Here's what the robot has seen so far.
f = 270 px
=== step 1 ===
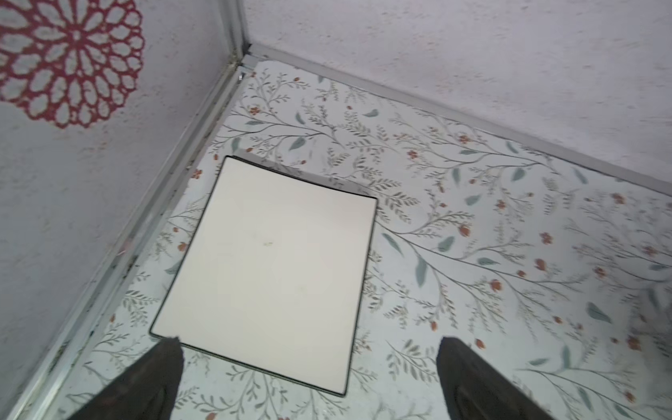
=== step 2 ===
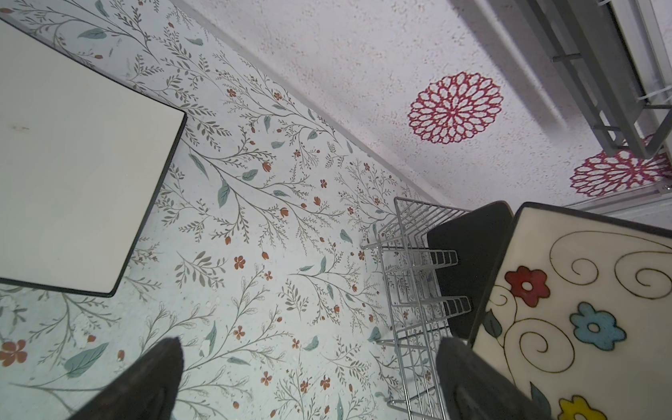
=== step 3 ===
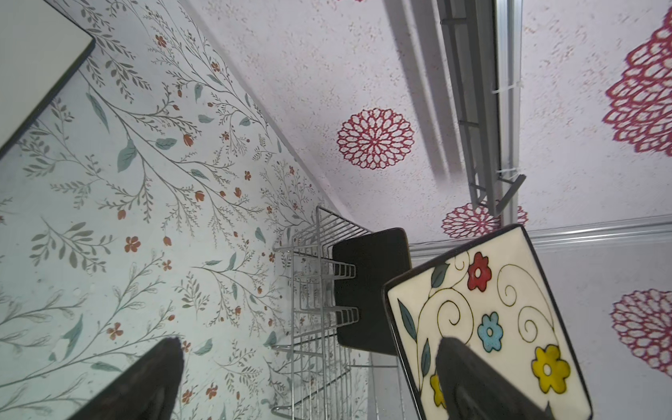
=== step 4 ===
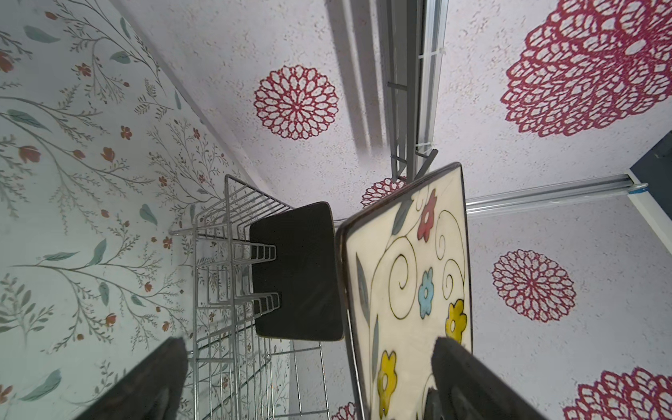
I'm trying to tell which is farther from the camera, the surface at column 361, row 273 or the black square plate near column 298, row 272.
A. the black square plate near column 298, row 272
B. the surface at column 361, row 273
A.
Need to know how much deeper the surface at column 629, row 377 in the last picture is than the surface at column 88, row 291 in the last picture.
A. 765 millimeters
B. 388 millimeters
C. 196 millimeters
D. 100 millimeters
B.
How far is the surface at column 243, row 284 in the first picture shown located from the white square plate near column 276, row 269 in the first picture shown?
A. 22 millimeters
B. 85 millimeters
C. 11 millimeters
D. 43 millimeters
D.
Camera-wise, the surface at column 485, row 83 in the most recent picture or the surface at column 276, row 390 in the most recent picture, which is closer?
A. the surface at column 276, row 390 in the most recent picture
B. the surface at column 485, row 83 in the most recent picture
B.
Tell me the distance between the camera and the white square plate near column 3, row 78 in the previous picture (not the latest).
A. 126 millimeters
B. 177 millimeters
B.
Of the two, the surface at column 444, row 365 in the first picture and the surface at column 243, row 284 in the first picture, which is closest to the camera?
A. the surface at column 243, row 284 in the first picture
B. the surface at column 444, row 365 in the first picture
B.
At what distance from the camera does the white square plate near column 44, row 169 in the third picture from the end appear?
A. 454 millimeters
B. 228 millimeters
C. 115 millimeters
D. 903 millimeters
B.
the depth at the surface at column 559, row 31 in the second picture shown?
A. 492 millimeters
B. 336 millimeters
B.
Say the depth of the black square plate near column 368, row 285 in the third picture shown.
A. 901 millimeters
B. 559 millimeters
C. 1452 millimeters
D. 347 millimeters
B.
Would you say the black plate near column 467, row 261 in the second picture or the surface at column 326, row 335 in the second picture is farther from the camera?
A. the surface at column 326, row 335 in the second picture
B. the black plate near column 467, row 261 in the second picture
B.
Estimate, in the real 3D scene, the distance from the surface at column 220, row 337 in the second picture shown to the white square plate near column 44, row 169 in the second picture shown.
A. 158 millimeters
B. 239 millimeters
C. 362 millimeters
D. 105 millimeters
B.
